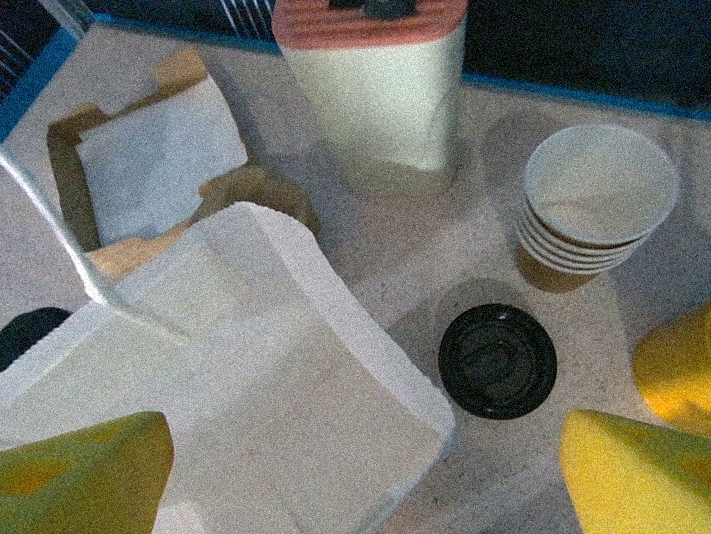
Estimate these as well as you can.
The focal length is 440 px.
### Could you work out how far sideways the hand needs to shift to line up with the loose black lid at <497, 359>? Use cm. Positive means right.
11.2

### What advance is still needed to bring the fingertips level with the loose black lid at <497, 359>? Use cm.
21.9

